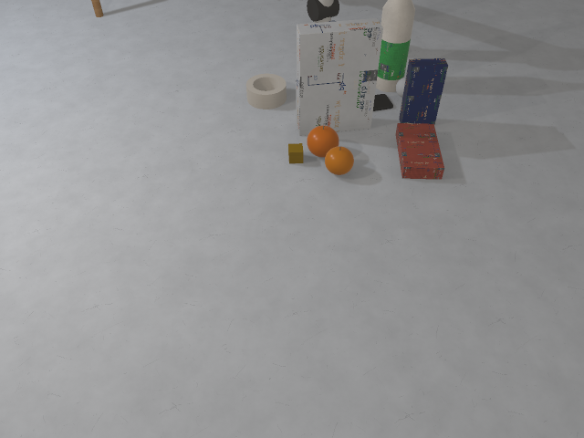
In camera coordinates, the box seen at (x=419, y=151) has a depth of 4.2 feet.
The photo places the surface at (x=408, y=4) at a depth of 4.5 feet.
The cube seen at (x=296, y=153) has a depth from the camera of 4.3 feet.
